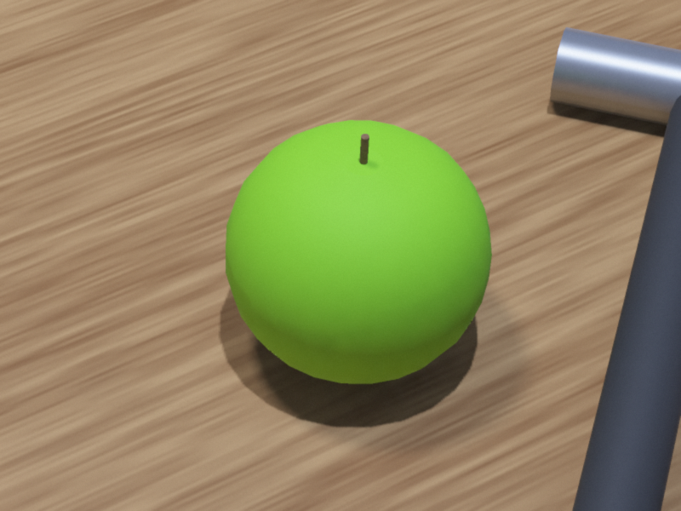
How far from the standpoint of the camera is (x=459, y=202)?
2.087ft

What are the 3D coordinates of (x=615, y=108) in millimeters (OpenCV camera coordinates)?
(97, -52, 753)

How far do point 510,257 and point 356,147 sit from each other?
0.322 feet

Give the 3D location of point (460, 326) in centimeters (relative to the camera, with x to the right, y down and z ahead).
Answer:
(3.6, 2.1, 64.4)

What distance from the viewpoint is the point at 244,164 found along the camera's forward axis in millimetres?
739

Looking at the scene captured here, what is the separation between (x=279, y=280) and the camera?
626 millimetres

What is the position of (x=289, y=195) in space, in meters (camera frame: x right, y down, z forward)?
(-0.015, -0.018, 0.629)

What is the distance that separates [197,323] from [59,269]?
5.1cm

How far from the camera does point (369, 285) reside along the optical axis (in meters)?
0.619

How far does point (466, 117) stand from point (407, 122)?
0.071 feet

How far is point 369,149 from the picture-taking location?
0.636 m

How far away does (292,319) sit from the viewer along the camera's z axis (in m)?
0.629

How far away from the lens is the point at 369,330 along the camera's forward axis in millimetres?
625

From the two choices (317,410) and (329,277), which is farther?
(317,410)

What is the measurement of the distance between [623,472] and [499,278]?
0.108 meters

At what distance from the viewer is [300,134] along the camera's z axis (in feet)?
2.143

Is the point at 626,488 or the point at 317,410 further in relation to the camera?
the point at 317,410

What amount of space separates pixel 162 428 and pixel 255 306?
0.051 metres

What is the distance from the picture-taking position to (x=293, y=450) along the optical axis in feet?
2.137
